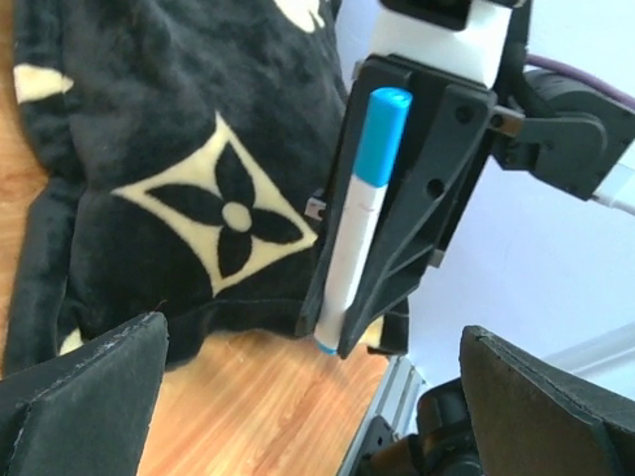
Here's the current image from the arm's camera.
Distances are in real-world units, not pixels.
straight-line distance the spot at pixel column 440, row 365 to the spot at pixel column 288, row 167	51.9 centimeters
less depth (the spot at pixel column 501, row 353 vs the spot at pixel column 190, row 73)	the spot at pixel column 501, row 353
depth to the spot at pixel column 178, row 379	40.2 centimeters
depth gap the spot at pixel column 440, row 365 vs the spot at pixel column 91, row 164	41.9 centimeters
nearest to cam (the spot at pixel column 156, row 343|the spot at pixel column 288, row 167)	the spot at pixel column 156, row 343
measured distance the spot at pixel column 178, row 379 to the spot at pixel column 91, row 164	18.0 centimeters
